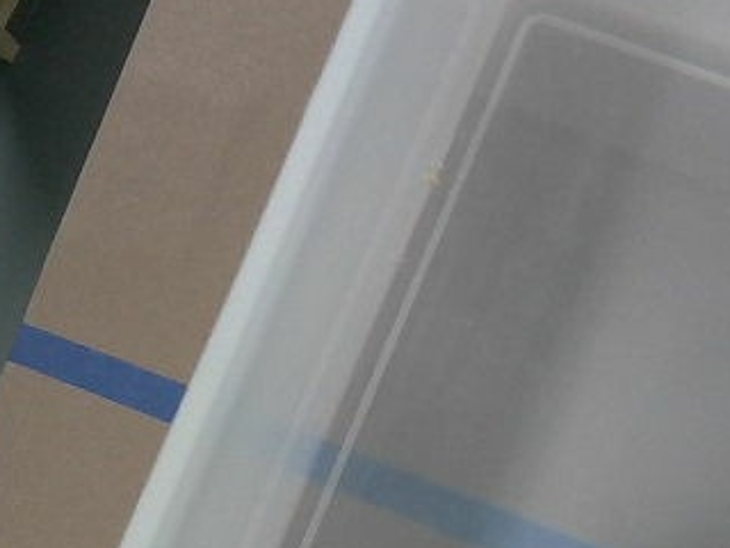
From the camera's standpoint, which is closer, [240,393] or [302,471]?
[240,393]

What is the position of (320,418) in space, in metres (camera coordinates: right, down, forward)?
(-0.010, 0.033, 0.242)

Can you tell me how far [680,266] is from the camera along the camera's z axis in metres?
0.25

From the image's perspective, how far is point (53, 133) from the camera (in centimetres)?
118.1

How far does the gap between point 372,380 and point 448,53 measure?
7.4cm

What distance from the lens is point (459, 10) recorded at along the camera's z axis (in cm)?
22.8

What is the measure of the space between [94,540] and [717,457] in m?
0.14

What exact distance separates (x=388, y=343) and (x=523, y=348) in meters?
0.03

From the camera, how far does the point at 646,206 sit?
9.91 inches

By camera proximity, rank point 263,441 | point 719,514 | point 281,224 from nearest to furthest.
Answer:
point 281,224 → point 263,441 → point 719,514

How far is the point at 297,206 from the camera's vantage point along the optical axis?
155 mm

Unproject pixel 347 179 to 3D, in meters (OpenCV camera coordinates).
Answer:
(-0.003, -0.016, 0.180)

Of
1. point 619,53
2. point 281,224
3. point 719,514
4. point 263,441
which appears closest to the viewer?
point 281,224

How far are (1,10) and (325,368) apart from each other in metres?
1.02

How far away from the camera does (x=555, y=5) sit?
0.26 m

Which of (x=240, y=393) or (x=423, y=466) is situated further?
(x=423, y=466)

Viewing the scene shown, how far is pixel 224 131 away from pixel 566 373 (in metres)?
0.10

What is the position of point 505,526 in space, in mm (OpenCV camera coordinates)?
(32, 57, 239)

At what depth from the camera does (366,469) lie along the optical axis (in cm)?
24.3

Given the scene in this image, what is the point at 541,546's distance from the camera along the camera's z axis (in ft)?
0.78

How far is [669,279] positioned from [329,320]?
82 millimetres

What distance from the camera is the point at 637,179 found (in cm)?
25.3

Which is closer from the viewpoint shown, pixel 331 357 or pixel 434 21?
pixel 434 21
